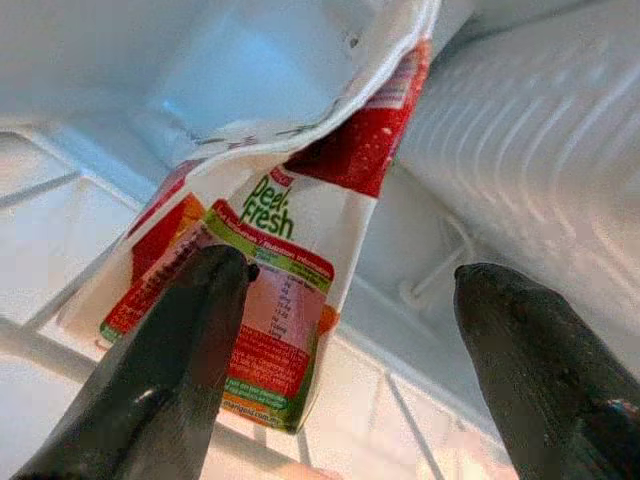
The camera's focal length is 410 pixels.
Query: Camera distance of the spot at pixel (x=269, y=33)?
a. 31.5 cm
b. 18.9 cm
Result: a
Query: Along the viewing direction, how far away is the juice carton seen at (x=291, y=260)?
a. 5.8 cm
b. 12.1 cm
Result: b
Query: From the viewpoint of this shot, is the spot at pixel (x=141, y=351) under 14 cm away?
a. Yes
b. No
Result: a
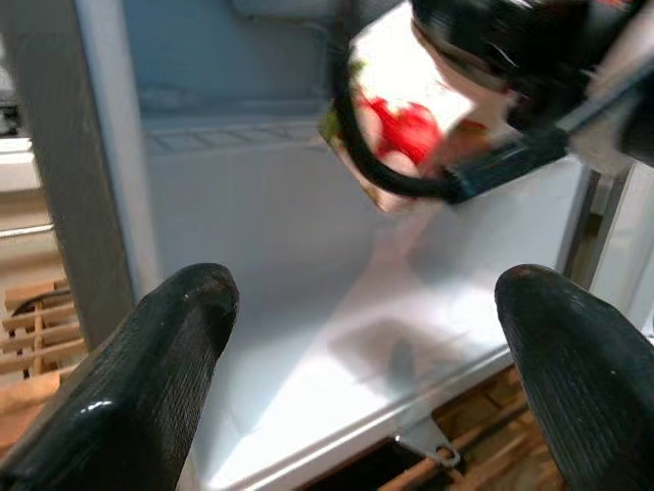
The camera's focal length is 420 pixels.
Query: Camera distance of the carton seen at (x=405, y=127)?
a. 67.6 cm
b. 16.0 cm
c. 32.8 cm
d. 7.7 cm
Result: b
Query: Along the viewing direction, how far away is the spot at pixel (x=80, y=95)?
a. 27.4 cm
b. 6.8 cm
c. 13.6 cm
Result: c
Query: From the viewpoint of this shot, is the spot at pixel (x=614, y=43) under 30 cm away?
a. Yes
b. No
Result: a
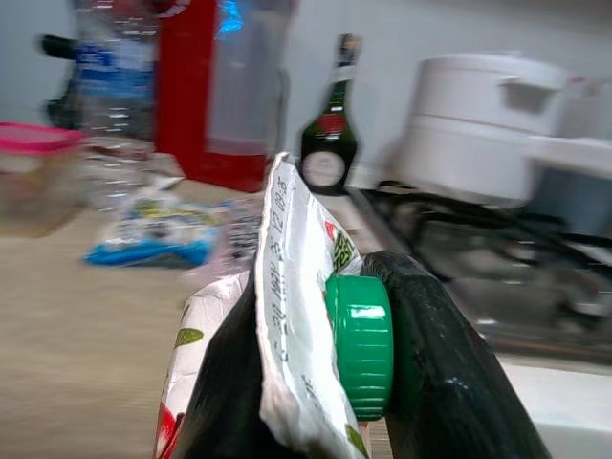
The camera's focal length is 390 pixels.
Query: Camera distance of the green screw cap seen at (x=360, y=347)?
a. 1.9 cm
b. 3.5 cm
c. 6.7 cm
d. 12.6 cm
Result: c
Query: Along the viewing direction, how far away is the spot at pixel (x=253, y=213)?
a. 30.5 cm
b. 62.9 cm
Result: a
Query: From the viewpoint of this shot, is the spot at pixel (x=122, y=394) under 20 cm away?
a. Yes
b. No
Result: a
